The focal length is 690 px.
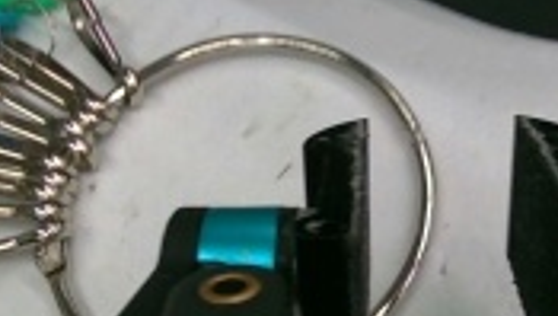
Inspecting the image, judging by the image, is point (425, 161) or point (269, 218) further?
point (425, 161)

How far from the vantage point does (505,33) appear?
0.164 metres

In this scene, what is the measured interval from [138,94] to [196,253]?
0.095 m

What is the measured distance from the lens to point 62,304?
0.147 metres

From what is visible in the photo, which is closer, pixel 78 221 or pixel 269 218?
pixel 269 218

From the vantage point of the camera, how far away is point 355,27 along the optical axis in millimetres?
175

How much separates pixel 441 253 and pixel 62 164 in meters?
0.088

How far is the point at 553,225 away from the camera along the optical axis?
0.288ft

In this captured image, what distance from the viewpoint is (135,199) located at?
0.160 metres

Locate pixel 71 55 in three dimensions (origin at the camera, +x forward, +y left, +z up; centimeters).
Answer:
(19.1, 5.2, 2.6)

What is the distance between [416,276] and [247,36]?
7.9 centimetres

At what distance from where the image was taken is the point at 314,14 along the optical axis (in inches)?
7.12

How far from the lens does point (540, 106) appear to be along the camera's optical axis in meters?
0.150

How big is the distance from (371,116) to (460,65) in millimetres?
25

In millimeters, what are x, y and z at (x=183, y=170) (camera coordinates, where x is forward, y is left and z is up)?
(162, 21, -3)

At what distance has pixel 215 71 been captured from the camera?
0.177m

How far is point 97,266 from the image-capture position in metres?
0.152

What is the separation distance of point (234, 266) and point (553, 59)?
0.109m

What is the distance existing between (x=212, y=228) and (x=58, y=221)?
0.256 ft

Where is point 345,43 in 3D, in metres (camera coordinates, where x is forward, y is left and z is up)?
(0.173, -0.017, 0.028)
